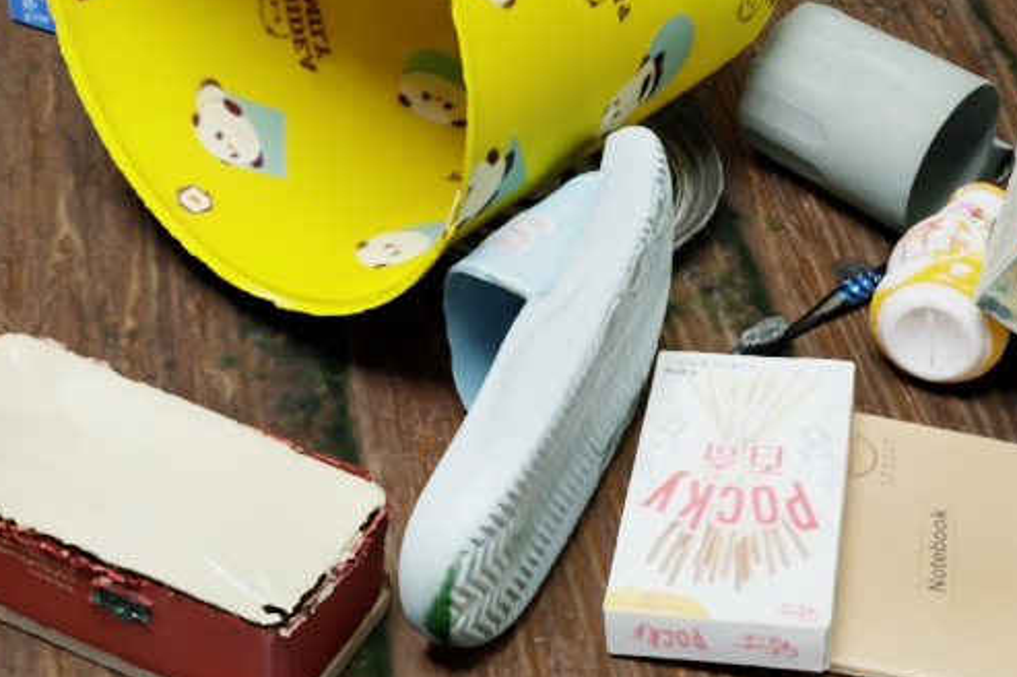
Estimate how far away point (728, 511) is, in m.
0.742
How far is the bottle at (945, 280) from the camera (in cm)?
86.5
